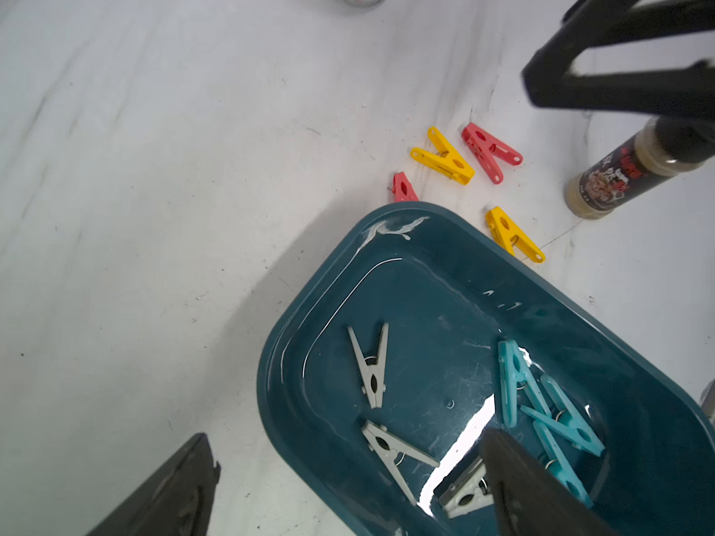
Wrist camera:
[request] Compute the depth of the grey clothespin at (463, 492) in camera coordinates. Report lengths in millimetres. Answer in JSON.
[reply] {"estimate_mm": 205}
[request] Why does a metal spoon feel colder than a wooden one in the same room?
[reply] Metal conducts heat away from your hand faster than wood does.
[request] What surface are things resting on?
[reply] They are on a whitish surface with grey, marble-like veins.
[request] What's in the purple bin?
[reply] The bin is actually dark teal, and it holds clothespins.
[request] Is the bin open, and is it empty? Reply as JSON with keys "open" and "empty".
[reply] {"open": true, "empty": false}
